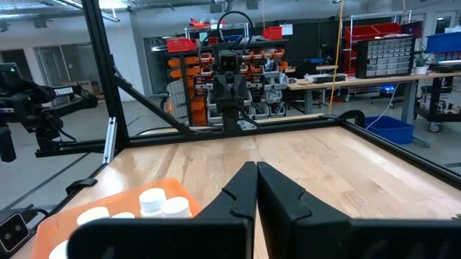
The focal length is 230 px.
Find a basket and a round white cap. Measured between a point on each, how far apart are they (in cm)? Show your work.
Basket: pixel (272, 32), depth ≈ 214.9 cm
Round white cap: pixel (153, 197), depth ≈ 33.3 cm
Gap in the image plane ≈ 111.7 cm
Depth gap = 214.9 - 33.3 = 181.6 cm
Distance = sqrt(gap in the image plane^2 + depth gap^2) = sqrt(111.7^2 + 181.6^2) = 213.2 cm
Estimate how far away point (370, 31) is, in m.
3.338
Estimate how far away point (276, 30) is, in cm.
214.8
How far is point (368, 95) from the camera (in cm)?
387.5
